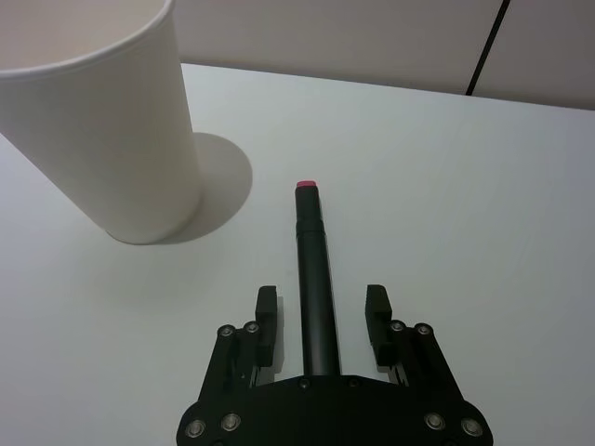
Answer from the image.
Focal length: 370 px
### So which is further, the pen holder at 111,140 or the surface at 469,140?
The surface at 469,140

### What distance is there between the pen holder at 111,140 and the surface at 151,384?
10.6 centimetres

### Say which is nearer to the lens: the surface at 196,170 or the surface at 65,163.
The surface at 65,163

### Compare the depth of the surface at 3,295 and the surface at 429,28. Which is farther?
The surface at 429,28

